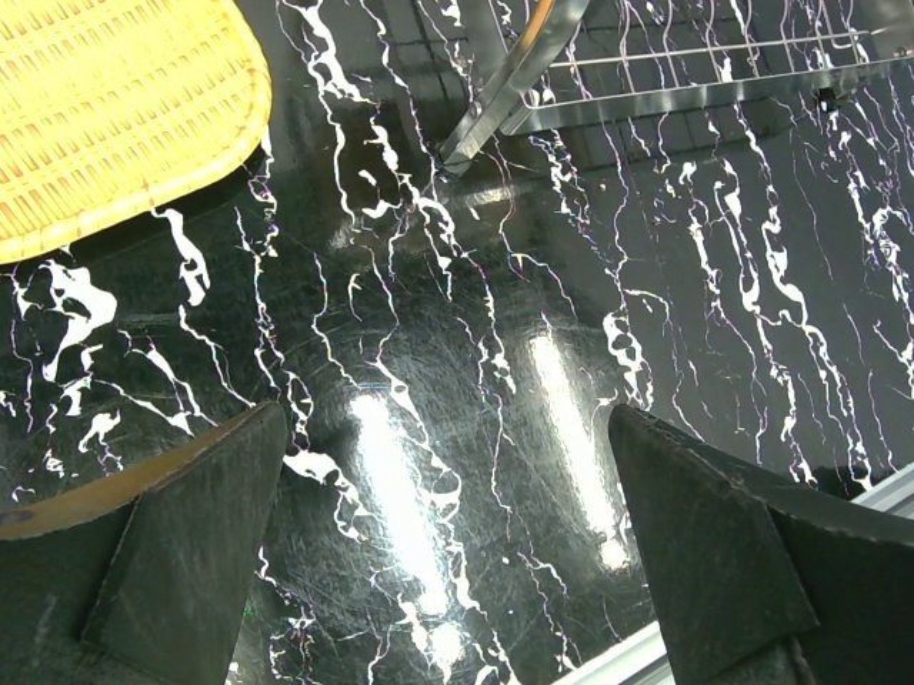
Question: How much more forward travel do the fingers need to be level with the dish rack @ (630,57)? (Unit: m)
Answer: 0.351 meters

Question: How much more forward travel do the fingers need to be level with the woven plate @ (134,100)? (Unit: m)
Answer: 0.195 meters

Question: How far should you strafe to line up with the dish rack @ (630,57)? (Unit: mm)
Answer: Right 128 millimeters

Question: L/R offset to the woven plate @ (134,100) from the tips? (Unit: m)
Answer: Left 0.165 meters

